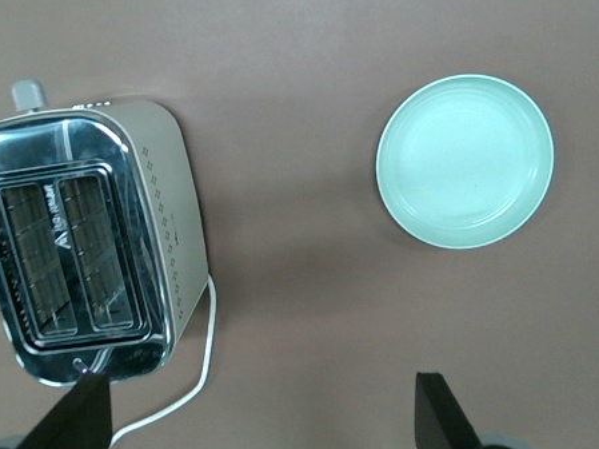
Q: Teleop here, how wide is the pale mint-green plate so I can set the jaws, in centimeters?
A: 19.9 cm
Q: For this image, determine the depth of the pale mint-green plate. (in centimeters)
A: 59.2 cm
